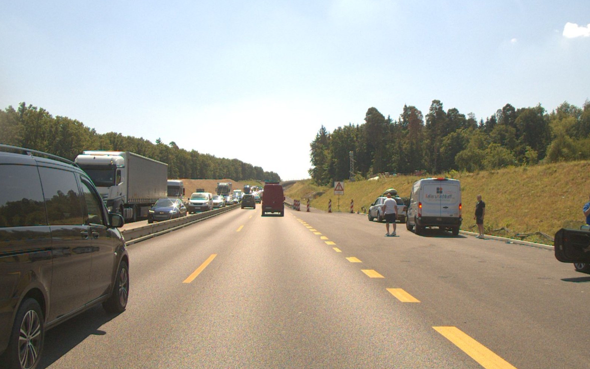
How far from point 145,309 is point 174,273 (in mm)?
4017

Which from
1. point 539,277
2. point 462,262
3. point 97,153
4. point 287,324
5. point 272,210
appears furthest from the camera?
point 272,210

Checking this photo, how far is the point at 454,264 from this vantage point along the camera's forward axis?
49.5ft

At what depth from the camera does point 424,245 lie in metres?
21.3

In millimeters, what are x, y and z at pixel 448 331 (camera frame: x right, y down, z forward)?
(1839, 1684, 7278)

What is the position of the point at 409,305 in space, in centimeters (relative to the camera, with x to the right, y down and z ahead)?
(170, 172, 902)

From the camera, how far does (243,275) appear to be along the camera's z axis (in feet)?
40.6

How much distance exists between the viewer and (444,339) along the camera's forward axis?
22.6ft

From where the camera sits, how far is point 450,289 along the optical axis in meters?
10.6

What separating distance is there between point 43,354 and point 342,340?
10.3 ft

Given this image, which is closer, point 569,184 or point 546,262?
point 546,262

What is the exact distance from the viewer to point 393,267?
14.2 metres

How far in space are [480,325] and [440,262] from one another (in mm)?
8041

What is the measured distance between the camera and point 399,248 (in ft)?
65.0

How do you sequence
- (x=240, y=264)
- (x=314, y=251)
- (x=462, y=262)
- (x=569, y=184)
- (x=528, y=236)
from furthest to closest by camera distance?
(x=569, y=184)
(x=528, y=236)
(x=314, y=251)
(x=462, y=262)
(x=240, y=264)

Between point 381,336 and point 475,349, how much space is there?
111 centimetres

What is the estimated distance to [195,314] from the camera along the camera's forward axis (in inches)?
317

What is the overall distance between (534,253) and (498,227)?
10.8 metres

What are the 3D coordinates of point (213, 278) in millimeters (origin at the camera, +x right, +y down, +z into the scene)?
(-1592, 1740, 11758)

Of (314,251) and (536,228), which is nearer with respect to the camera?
(314,251)

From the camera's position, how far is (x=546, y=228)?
2533 cm

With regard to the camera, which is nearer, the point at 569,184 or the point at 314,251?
the point at 314,251

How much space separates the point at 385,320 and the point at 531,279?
5813 mm
